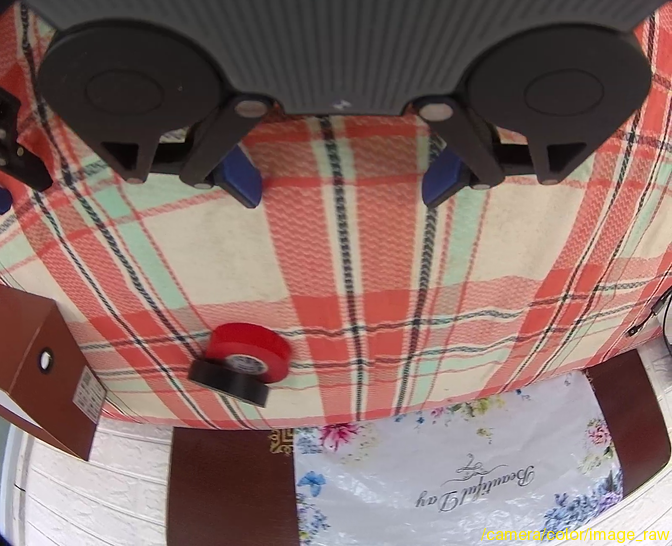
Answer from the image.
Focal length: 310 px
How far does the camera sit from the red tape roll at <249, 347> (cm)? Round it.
22
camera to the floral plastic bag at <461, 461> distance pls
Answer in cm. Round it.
34
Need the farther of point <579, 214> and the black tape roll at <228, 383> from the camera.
black tape roll at <228, 383>
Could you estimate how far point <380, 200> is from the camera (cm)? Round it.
16
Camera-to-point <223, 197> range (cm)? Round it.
15
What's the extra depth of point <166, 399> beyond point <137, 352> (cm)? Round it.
6
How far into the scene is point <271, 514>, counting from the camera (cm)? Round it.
31
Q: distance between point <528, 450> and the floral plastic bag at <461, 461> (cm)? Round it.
10
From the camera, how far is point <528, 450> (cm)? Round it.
33
